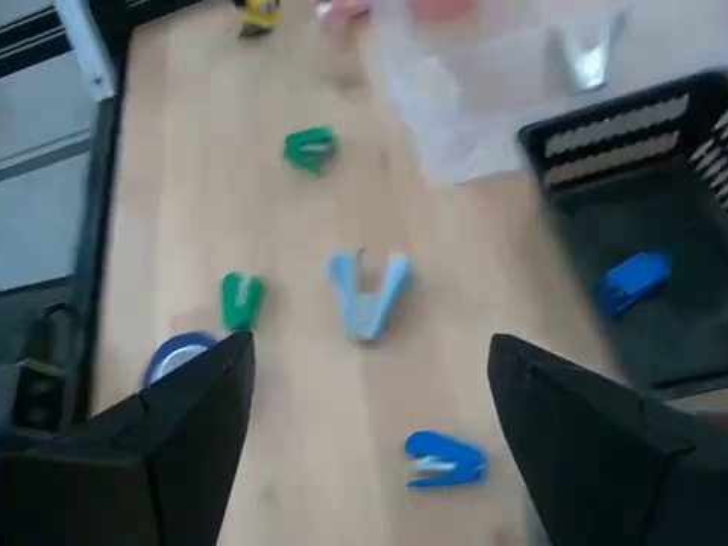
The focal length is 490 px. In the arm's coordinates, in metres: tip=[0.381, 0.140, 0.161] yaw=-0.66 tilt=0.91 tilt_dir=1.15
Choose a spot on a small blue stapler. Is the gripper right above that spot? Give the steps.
Small blue stapler: pixel (442, 457)
Going straight down, the gripper lands at: (443, 460)
Gap right in the image ≈ 0.000 m
Gap up in the image ≈ 0.002 m
Image right, in the arm's axes = (cos(yaw), sin(yaw)) = (cos(-0.66), sin(-0.66)) = (0.790, -0.613)
Image up, in the arm's axes = (-sin(yaw), cos(yaw)) = (0.613, 0.790)
Move = gap right · image right + gap up · image up = 0.000 · (0.790, -0.613) + 0.002 · (0.613, 0.790) = (0.001, 0.002) m
New position = tip + move = (0.381, 0.140) + (0.001, 0.002) = (0.382, 0.142) m
Distance to move = √(0.001² + 0.002²) = 0.002 m
Lined up (within 0.02 m)? 0.002 < 0.02, so yes
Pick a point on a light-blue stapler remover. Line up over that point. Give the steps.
Light-blue stapler remover: pixel (370, 301)
Going straight down, the gripper lands at: (443, 460)
Gap right in the image ≈ -0.033 m
Gap up in the image ≈ 0.091 m
Image right, in the arm's axes = (cos(yaw), sin(yaw)) = (cos(-0.66), sin(-0.66)) = (0.790, -0.613)
Image up, in the arm's axes = (-sin(yaw), cos(yaw)) = (0.613, 0.790)
Move = gap right · image right + gap up · image up = -0.033 · (0.790, -0.613) + 0.091 · (0.613, 0.790) = (0.030, 0.092) m
New position = tip + move = (0.381, 0.140) + (0.030, 0.092) = (0.411, 0.232) m
Distance to move = √(0.030² + 0.092²) = 0.097 m
Lined up before moving (within 0.02 m)? 0.097 ≥ 0.02, so no
